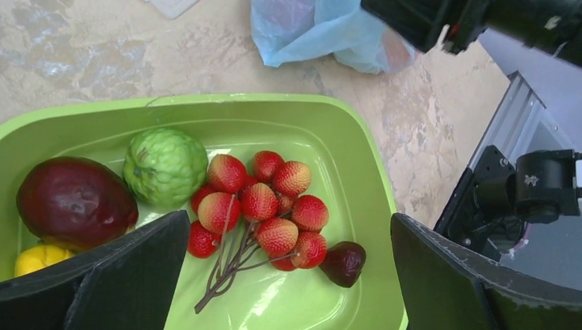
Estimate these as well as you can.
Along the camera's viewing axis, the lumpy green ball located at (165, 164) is 29.5 cm out.
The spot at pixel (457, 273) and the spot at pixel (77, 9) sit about 43.0 cm from each other.
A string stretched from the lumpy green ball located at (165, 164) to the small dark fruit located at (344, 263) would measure 21.0 cm.
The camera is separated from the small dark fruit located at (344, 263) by 37.1 cm.
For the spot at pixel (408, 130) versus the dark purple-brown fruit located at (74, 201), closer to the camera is the dark purple-brown fruit located at (74, 201).
